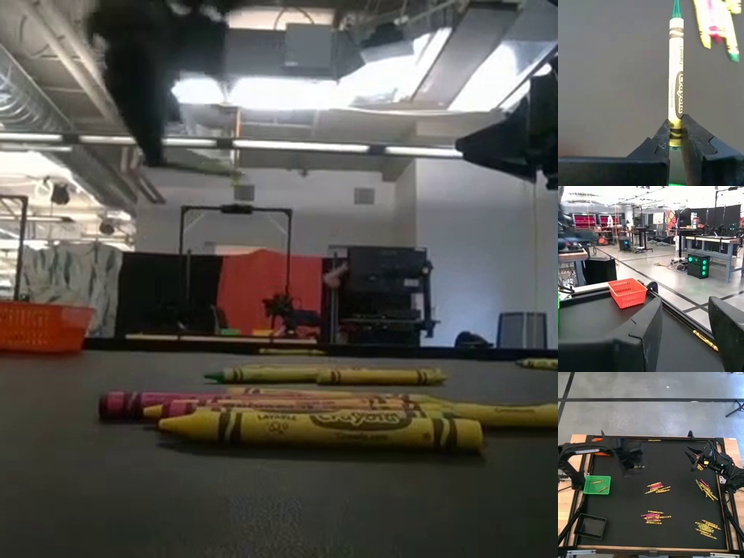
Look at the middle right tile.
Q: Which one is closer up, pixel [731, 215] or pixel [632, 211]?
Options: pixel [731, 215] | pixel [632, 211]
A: pixel [731, 215]
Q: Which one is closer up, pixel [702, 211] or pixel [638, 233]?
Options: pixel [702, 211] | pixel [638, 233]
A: pixel [702, 211]
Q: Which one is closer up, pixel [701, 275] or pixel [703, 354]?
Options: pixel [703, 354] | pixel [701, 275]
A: pixel [703, 354]
